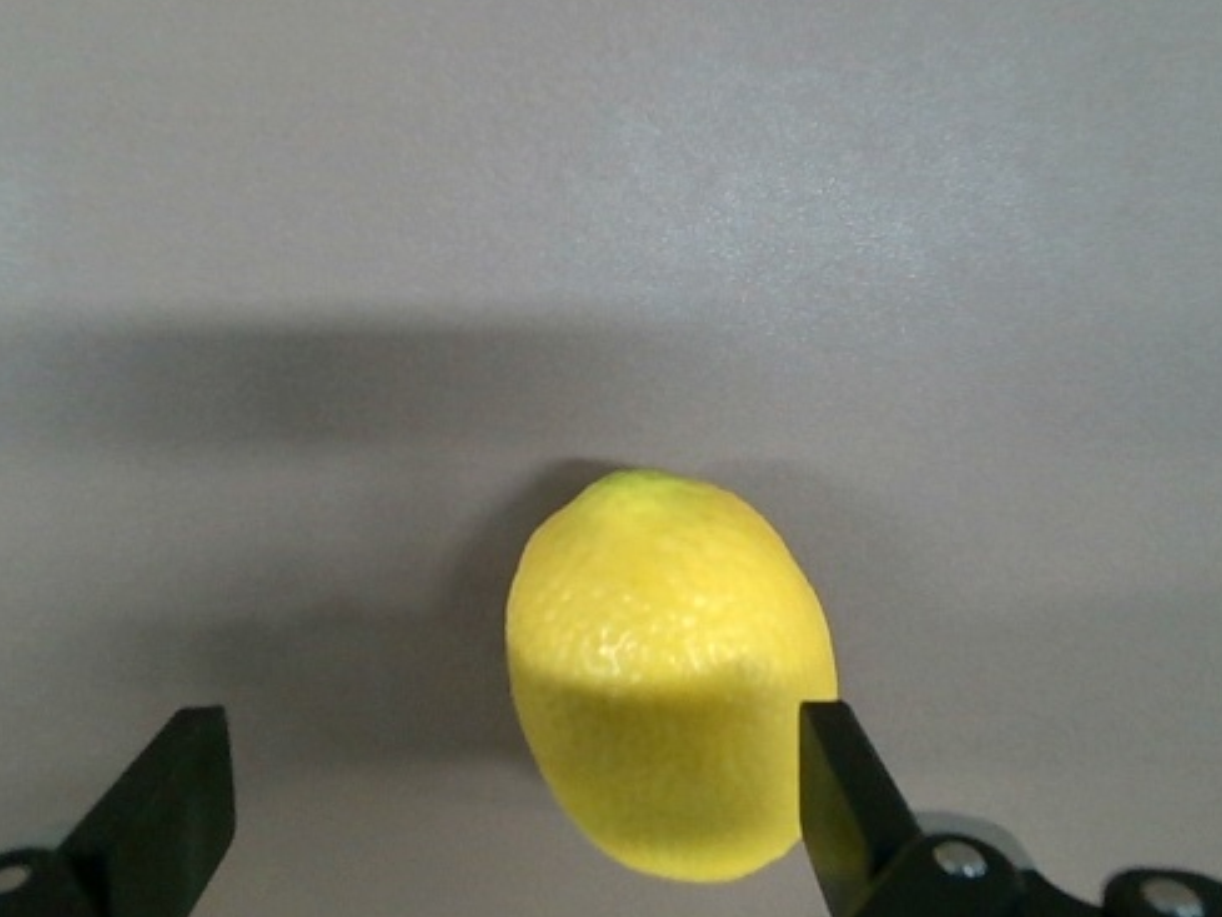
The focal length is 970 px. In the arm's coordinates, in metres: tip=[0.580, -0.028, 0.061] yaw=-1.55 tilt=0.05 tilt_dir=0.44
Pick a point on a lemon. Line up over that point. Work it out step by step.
Lemon: at (670, 703)
Going straight down, the gripper lands at: (525, 672)
Gap right in the picture: about 0.027 m
Gap up in the picture: about -0.001 m
Picture right, in the arm's axes = (cos(yaw), sin(yaw)) = (cos(-1.55), sin(-1.55)) = (0.021, -1.000)
Picture up, in the arm's axes = (-sin(yaw), cos(yaw)) = (1.000, 0.021)
Move = gap right * picture right + gap up * picture up = 0.027 * (0.021, -1.000) + (-0.001) * (1.000, 0.021) = (0.000, -0.027) m
New position = tip + move = (0.580, -0.028) + (0.000, -0.027) = (0.580, -0.055) m
Length of the move = sqrt(0.000^2 + (-0.027)^2) = 0.027 m
Lined up already (within 0.02 m)? 0.027 >= 0.02, so no
